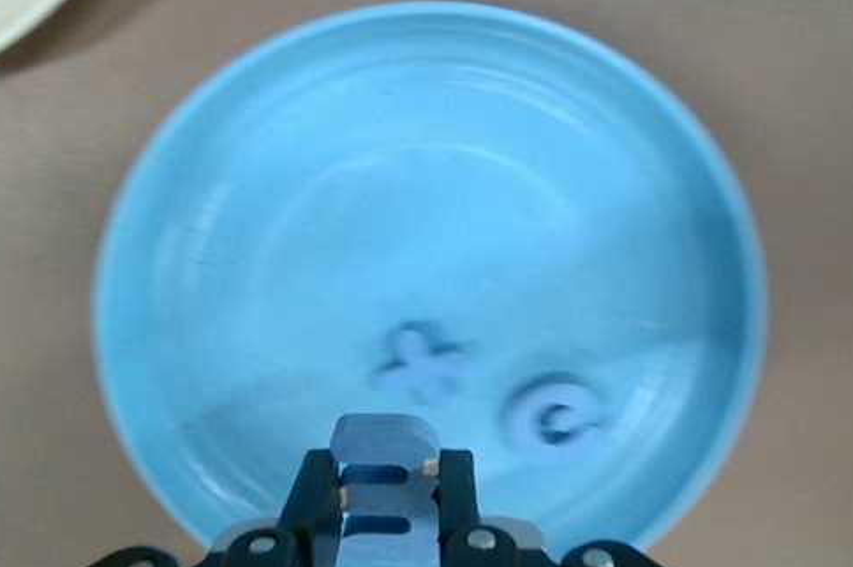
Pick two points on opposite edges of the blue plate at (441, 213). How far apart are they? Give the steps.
True size: about 19.5 cm
Opposite edges: (99, 263), (763, 287)
Size in the image = sqrt((763 - 99)^2 + (287 - 263)^2) = 664 px
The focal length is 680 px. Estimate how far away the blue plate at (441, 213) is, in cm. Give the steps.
Depth = focal length * true size / size in the image = 680 * 19.5 / 664 = 20.0 cm
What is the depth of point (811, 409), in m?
0.244
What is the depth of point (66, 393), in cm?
23.4
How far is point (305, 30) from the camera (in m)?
0.179
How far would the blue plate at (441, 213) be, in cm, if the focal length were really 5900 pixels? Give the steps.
Depth = focal length * true size / size in the image = 5900 * 19.5 / 664 = 173.3 cm
